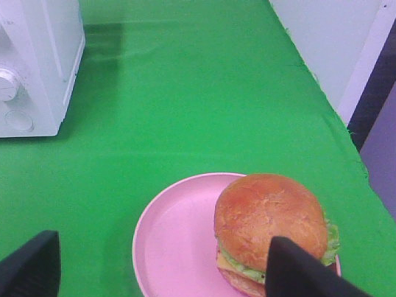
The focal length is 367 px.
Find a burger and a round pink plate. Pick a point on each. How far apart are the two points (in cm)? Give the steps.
Burger: at (266, 225), depth ≈ 32.1 cm
Round pink plate: at (171, 274), depth ≈ 37.9 cm
Difference in the image plane ≈ 10.2 cm
Depth difference = 37.9 - 32.1 = 5.8 cm
Distance = √(difference in the image plane² + depth difference²) = √(10.2² + 5.8²) = 11.7 cm
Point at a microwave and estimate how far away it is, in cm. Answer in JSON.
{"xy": [5, 66], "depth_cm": 45.2}
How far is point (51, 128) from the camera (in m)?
0.526
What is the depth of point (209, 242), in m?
0.405
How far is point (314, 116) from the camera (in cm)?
58.3
